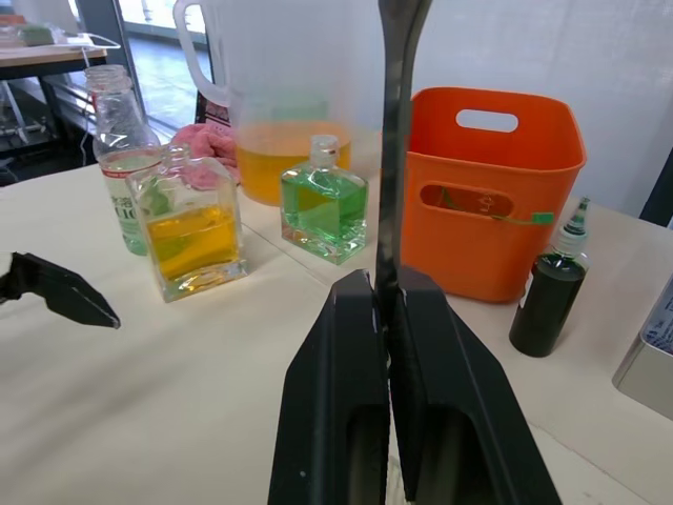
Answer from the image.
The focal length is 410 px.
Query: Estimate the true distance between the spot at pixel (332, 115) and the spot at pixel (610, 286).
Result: 14.5 inches
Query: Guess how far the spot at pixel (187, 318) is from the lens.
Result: 15.1 inches
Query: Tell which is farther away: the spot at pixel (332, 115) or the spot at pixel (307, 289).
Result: The spot at pixel (332, 115)
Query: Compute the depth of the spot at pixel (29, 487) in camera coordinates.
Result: 10.0 inches
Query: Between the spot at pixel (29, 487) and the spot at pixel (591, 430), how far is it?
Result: 14.8 inches
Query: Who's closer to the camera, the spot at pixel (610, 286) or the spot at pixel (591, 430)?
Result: The spot at pixel (591, 430)
